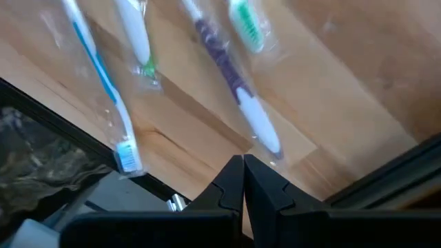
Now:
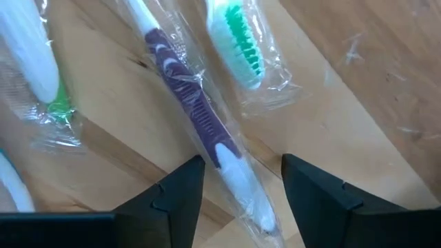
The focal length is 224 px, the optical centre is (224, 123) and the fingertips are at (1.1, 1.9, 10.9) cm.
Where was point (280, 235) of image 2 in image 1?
[284, 159]
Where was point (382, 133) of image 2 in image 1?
[359, 83]
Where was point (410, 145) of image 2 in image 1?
[385, 93]
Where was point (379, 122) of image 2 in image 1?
[355, 74]
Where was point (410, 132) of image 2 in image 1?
[382, 82]
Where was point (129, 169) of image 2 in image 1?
[186, 107]
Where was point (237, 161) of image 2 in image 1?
[250, 100]
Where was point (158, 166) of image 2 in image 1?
[203, 106]
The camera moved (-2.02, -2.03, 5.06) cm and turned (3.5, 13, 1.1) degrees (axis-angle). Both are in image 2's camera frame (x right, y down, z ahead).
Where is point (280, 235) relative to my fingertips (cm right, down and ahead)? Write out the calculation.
Match in image 1: (284, 159)
Lens distortion: small
Corrected for the turn = (284, 159) rotated by (-3.5, -13, -1.1) degrees = (233, 171)
Disparity in y = 171 - 235 = -64 px
Pixels from centre = 171 - 123 = 48 px
Depth = (focal length * move down - pixels from centre * move ahead) / disparity = (224 * (-2.03) - 48 * 5.06) / (-64) = (-454.72 - 242.88) / (-64) = -697.6 / (-64) = 10.9 cm
Right of the camera = (x - centre x) * depth / focal length = (280 - 224) * 10.9 / 224 = 2.7 cm
Down from the camera = (y - centre y) * depth / focal length = (235 - 123) * 10.9 / 224 = 5.5 cm
From the fingertips = (right, down, depth) - fingertips = (2.7, 5.5, 10.9) - (1.1, 1.9, 10.9) = (1.6, 3.6, 0.0) cm
Is that point where the fingertips would close? no
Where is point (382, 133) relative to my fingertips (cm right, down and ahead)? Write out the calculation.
Match in image 1: (359, 83)
Lens distortion: small
Corrected for the turn = (359, 83) rotated by (-3.5, -13, -1.1) degrees = (296, 98)
Disparity in x = 296 - 382 = -86 px
Pixels from centre = 296 - 224 = 72 px
Depth = (focal length * move right - pixels from centre * move ahead) / disparity = (224 * (-2.02) - 72 * 5.06) / (-86) = (-452.48 - 364.32) / (-86) = -816.8 / (-86) = 9.5 cm
Right of the camera = (x - centre x) * depth / focal length = (382 - 224) * 9.5 / 224 = 6.7 cm
Down from the camera = (y - centre y) * depth / focal length = (133 - 123) * 9.5 / 224 = 0.4 cm
From the fingertips = (right, down, depth) - fingertips = (6.7, 0.4, 9.5) - (1.1, 1.9, 10.9) = (5.6, -1.5, -1.4) cm
Is that point where the fingertips would close? no
